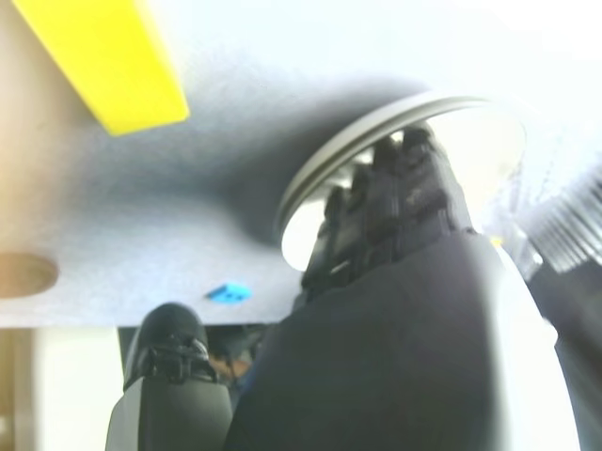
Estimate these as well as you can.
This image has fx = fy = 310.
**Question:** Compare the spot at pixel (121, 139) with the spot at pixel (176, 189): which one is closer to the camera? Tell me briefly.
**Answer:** Looks like the spot at pixel (121, 139).

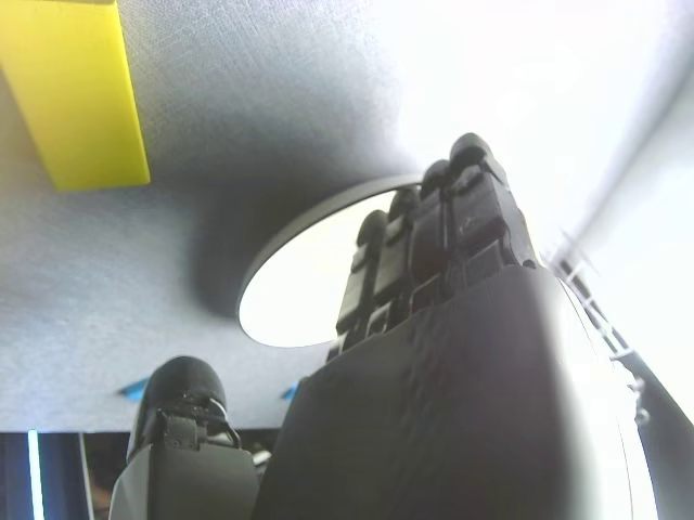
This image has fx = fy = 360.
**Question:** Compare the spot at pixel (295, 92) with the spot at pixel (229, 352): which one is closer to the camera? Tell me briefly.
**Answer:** Looks like the spot at pixel (295, 92).

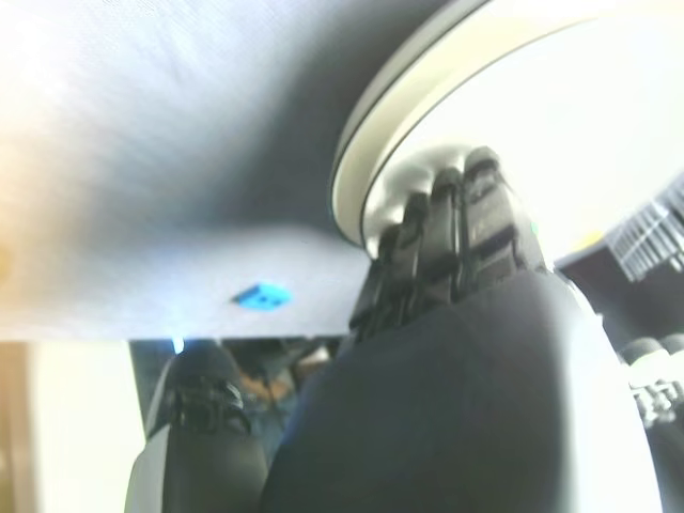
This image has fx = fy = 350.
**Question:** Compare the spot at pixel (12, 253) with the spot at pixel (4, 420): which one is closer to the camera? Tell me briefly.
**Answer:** Looks like the spot at pixel (12, 253).

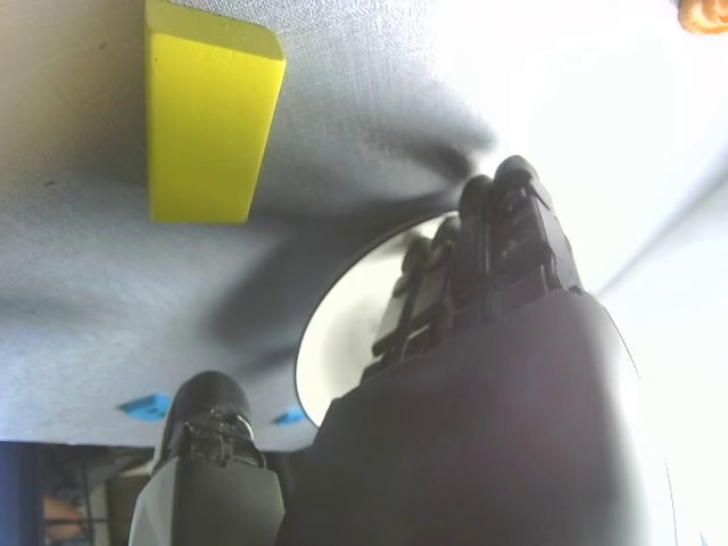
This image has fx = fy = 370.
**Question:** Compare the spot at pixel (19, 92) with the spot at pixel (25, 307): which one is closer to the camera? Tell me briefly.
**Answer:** Looks like the spot at pixel (19, 92).

